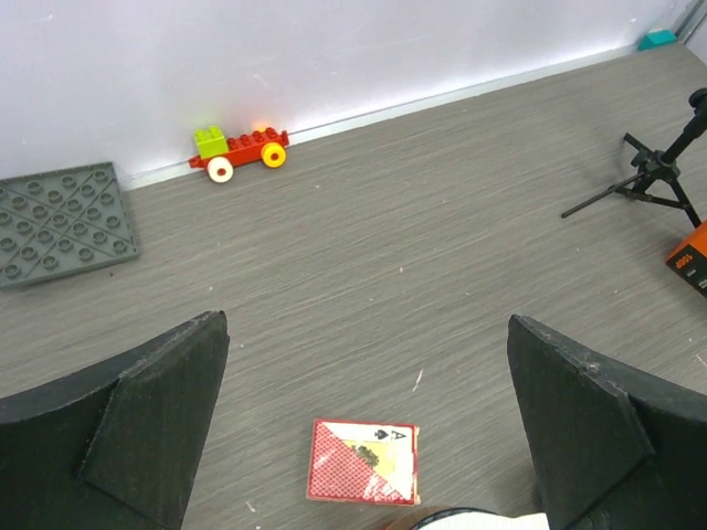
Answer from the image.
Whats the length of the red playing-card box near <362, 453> 9.1 centimetres
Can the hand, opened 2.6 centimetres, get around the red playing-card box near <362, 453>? no
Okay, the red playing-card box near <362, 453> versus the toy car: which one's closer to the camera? the red playing-card box
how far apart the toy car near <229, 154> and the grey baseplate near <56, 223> 19.3 centimetres
